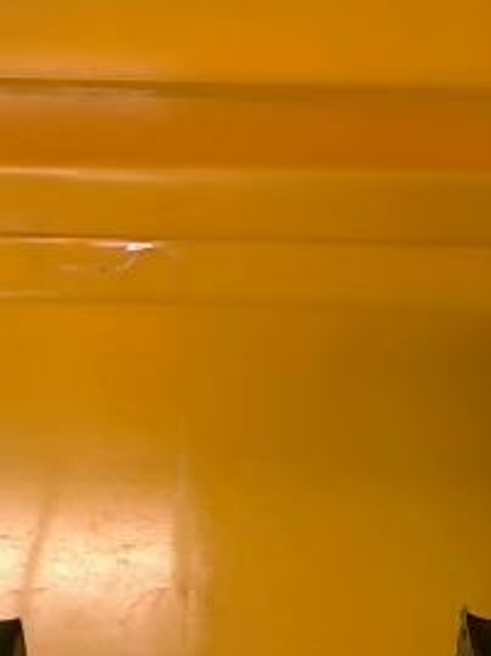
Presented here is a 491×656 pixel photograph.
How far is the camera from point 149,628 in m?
0.315

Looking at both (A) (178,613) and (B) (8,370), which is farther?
(A) (178,613)

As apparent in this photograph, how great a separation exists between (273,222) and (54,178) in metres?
0.045

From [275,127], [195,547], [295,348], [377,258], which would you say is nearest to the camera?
[377,258]

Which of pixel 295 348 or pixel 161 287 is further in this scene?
pixel 295 348

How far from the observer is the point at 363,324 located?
27.1 cm

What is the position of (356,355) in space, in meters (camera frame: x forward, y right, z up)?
(0.275, 0.031, -0.007)

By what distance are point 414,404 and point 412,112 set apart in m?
0.089

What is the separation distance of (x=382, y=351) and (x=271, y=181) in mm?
98

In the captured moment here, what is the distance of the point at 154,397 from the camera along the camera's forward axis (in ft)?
0.920

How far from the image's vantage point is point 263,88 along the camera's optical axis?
242mm

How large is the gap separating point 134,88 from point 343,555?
0.509 ft

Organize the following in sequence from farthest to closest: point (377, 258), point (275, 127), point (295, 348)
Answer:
point (295, 348), point (275, 127), point (377, 258)

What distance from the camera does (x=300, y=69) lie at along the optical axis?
24.1 cm

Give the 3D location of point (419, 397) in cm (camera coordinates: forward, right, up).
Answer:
(28.0, 5.0, -1.9)

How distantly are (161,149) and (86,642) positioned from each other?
183mm

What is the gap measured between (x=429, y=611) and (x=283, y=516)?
57 mm

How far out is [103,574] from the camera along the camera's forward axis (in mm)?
306

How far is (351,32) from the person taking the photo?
237mm

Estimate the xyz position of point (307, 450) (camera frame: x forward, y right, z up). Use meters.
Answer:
(0.287, 0.018, -0.035)

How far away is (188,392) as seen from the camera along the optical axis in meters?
0.280

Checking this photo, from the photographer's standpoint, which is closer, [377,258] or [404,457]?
[377,258]

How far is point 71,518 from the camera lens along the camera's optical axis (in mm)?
298
